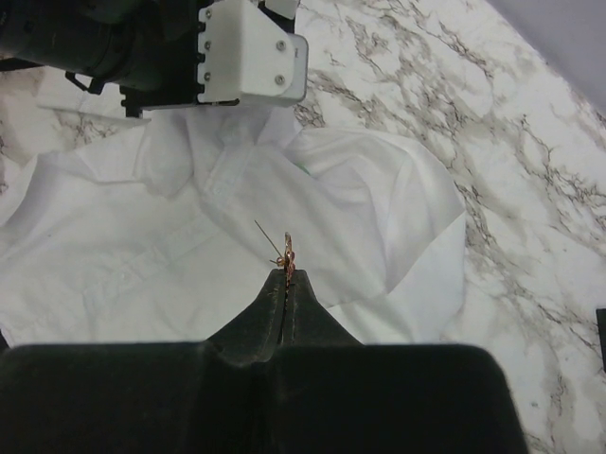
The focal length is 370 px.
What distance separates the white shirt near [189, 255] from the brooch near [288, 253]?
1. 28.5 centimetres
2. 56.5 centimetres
1. 28.5 centimetres
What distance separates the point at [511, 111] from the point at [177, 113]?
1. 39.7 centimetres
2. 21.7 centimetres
1. 39.7 centimetres
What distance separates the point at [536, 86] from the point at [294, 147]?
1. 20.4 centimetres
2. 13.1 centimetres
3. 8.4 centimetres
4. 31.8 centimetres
4. 31.8 centimetres
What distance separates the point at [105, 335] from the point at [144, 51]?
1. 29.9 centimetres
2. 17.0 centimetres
1. 29.9 centimetres
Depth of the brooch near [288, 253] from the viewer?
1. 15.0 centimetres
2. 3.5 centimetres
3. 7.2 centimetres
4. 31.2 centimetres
1. 15.0 centimetres
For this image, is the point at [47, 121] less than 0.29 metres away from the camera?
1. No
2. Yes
1. No
